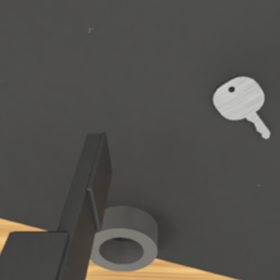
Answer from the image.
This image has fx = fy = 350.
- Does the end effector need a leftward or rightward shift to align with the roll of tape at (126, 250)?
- It's left for the roll of tape at (126, 250).
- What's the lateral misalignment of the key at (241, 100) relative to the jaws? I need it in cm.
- Something like 2.8 cm to the right.
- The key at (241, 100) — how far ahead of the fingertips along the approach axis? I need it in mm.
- Still 67 mm.
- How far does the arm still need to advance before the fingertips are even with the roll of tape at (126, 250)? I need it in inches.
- Close to 2.2 in.
